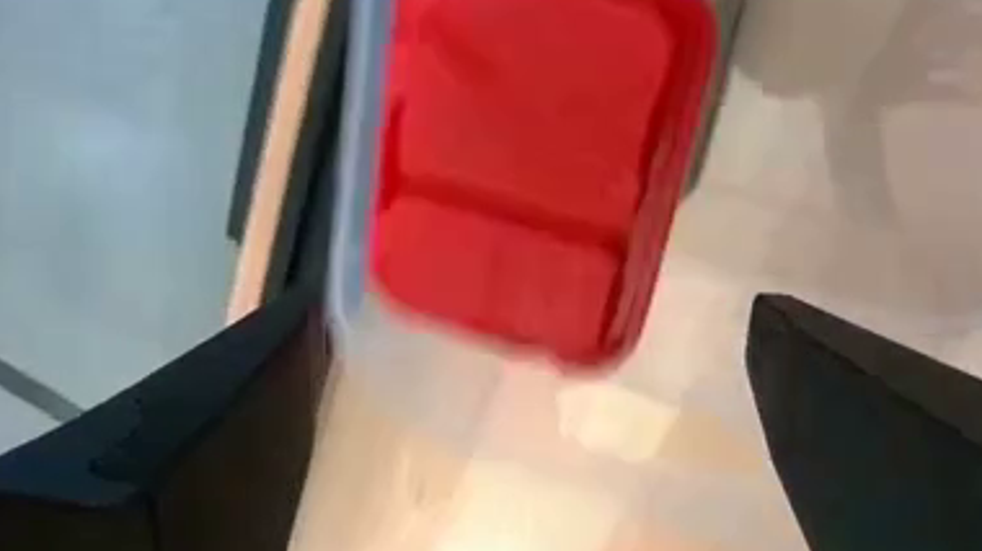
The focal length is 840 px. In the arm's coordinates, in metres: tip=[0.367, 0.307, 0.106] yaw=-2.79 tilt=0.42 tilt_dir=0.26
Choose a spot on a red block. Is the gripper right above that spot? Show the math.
Red block: pixel (541, 140)
Spot straight below the gripper: (550, 288)
Error right in the image ≈ -0.003 m
Error up in the image ≈ 0.022 m
Image right, in the arm's axes = (cos(yaw), sin(yaw)) = (cos(-2.79), sin(-2.79)) = (-0.939, -0.344)
Image up, in the arm's axes = (-sin(yaw), cos(yaw)) = (0.344, -0.939)
Move = error right × image right + error up × image up = -0.003 × (-0.939, -0.344) + 0.022 × (0.344, -0.939) = (0.010, -0.020) m
Target = tip + move = (0.367, 0.307) + (0.010, -0.020) = (0.377, 0.287) m
Length of the move = √(0.010² + (-0.020)²) = 0.022 m
Lined up (within 0.02 m)? 0.022 ≥ 0.02, so no
